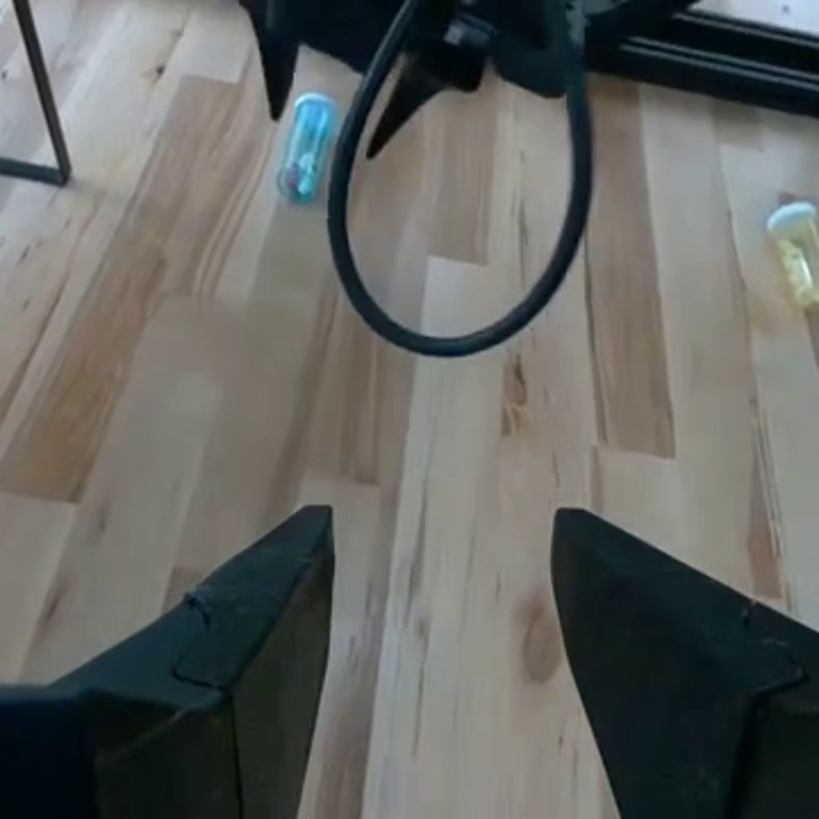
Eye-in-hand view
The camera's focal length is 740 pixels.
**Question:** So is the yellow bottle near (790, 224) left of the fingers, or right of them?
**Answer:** right

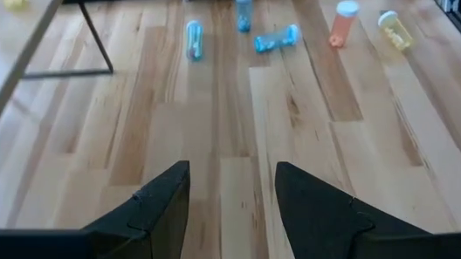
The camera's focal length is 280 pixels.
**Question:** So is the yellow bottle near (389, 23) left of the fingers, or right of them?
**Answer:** right

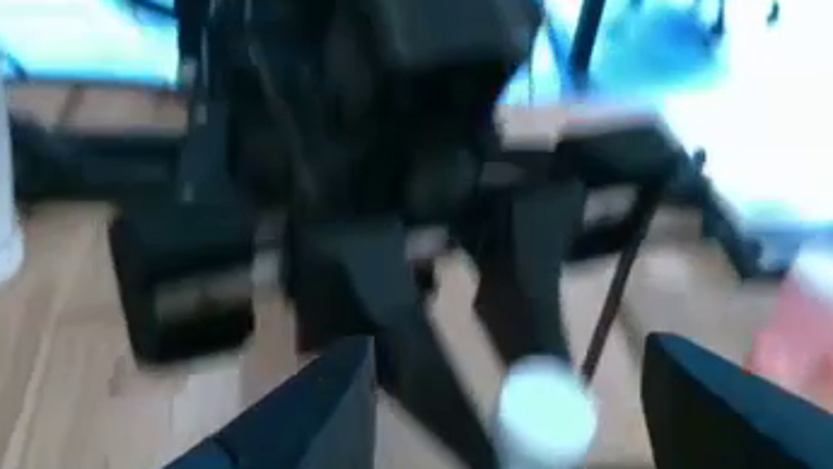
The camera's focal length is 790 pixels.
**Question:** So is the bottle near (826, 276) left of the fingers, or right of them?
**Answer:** right

